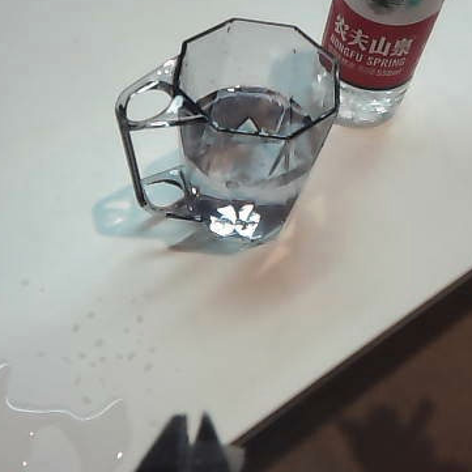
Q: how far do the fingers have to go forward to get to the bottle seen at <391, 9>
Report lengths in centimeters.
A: about 28.3 cm
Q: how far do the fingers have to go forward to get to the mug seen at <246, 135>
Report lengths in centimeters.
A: about 18.2 cm
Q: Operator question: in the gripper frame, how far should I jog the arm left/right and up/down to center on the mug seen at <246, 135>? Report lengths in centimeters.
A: right 0.6 cm / down 2.3 cm
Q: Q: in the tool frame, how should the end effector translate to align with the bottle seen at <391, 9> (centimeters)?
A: right 8.7 cm / up 1.1 cm
